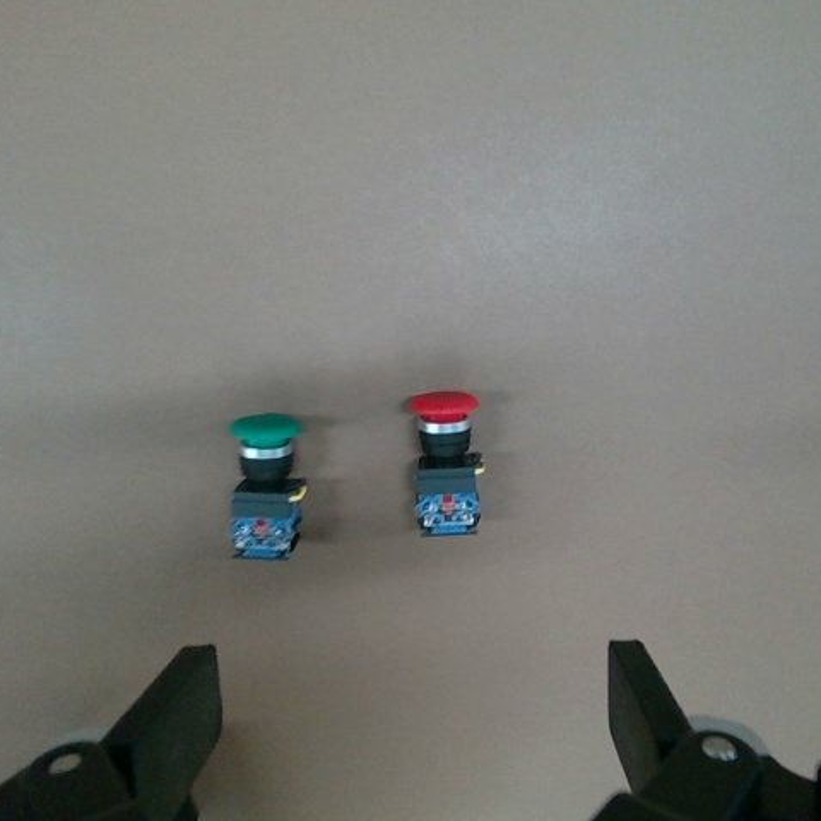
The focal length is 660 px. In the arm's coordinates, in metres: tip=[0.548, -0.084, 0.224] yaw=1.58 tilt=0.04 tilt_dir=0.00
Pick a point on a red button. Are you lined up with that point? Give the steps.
Red button: at (442, 462)
Where the gripper would land: (434, 461)
Offset right in the picture: about 0.004 m
Offset up in the picture: about -0.001 m
Picture right, in the arm's axes = (cos(yaw), sin(yaw)) = (cos(1.58), sin(1.58)) = (-0.009, 1.000)
Picture up, in the arm's axes = (-sin(yaw), cos(yaw)) = (-1.000, -0.009)
Move = offset right * picture right + offset up * picture up = 0.004 * (-0.009, 1.000) + (-0.001) * (-1.000, -0.009) = (0.001, 0.004) m
New position = tip + move = (0.548, -0.084) + (0.001, 0.004) = (0.549, -0.080) m
Length of the move = sqrt(0.001^2 + 0.004^2) = 0.004 m
Lined up (within 0.02 m)? 0.004 < 0.02, so yes
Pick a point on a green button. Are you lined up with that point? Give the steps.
Green button: at (264, 476)
Where the gripper would land: (434, 461)
Offset right in the picture: about -0.095 m
Offset up in the picture: about -0.006 m
Picture right, in the arm's axes = (cos(yaw), sin(yaw)) = (cos(1.58), sin(1.58)) = (-0.009, 1.000)
Picture up, in the arm's axes = (-sin(yaw), cos(yaw)) = (-1.000, -0.009)
Move = offset right * picture right + offset up * picture up = -0.095 * (-0.009, 1.000) + (-0.006) * (-1.000, -0.009) = (0.007, -0.095) m
New position = tip + move = (0.548, -0.084) + (0.007, -0.095) = (0.555, -0.179) m
Length of the move = sqrt(0.007^2 + (-0.095)^2) = 0.095 m
Lined up (within 0.02 m)? 0.095 >= 0.02, so no
